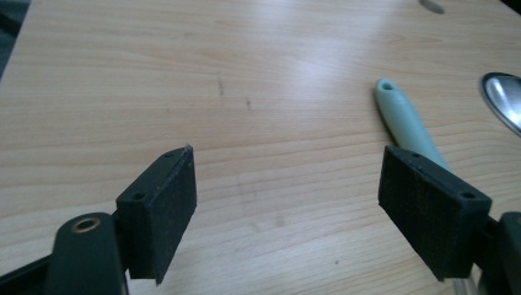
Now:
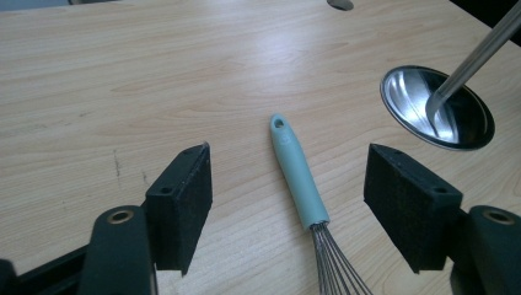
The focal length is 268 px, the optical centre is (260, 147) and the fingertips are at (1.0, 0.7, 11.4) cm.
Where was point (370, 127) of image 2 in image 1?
[472, 118]
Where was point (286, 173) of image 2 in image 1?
[400, 132]
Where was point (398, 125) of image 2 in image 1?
[501, 124]
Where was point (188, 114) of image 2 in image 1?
[290, 60]
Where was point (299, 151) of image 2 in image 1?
[414, 113]
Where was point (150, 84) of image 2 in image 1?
[252, 25]
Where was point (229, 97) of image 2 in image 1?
[329, 56]
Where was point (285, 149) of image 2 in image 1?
[400, 108]
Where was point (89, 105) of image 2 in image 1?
[194, 27]
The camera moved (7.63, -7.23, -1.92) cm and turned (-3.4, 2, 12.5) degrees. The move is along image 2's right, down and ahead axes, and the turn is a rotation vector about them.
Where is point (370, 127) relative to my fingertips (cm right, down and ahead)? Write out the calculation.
In image 1: (472, 118)
Lens distortion: small
With the camera's turn undone = (472, 118) rotated by (3.4, -2, -12.5) degrees = (447, 59)
Parallax in x = 447 - 370 = 77 px
Pixels from centre = 447 - 260 = 187 px
Depth = (focal length * move right - pixels from centre * move ahead) / parallax = (268 * 7.63 - 187 * (-1.92)) / 77 = (2044.84 - (-359.04)) / 77 = 2403.88 / 77 = 31.2 cm
Right of the camera = (x - centre x) * depth / focal length = (370 - 260) * 31.2 / 268 = 12.8 cm
Down from the camera = (y - centre y) * depth / focal length = (127 - 147) * 31.2 / 268 = -2.3 cm
From the fingertips = (right, down, depth) - fingertips = (12.8, -2.3, 31.2) - (1.0, 0.7, 11.4) = (11.8, -3.0, 19.8) cm
If I closed now, would that point be between the fingertips? no
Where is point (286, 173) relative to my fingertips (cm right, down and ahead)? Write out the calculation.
In image 1: (400, 132)
Lens distortion: small
With the camera's turn undone = (400, 132) rotated by (3.4, -2, -12.5) degrees = (381, 88)
Parallax in x = 381 - 286 = 95 px
Pixels from centre = 381 - 260 = 121 px
Depth = (focal length * move right - pixels from centre * move ahead) / parallax = (268 * 7.63 - 121 * (-1.92)) / 95 = (2044.84 - (-232.32)) / 95 = 2277.16 / 95 = 24.0 cm
Right of the camera = (x - centre x) * depth / focal length = (286 - 260) * 24.0 / 268 = 2.3 cm
Down from the camera = (y - centre y) * depth / focal length = (173 - 147) * 24.0 / 268 = 2.3 cm
From the fingertips = (right, down, depth) - fingertips = (2.3, 2.3, 24.0) - (1.0, 0.7, 11.4) = (1.3, 1.6, 12.6) cm
If I closed now, would that point be between the fingertips? no
